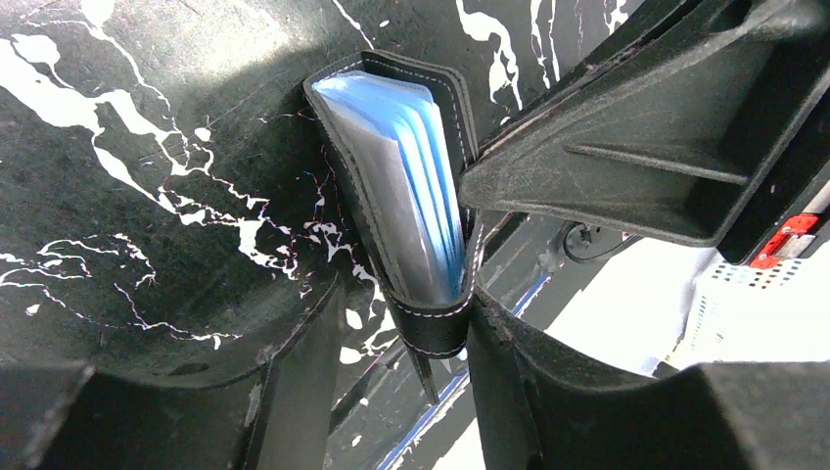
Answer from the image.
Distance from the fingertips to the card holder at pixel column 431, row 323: 2.8 cm.
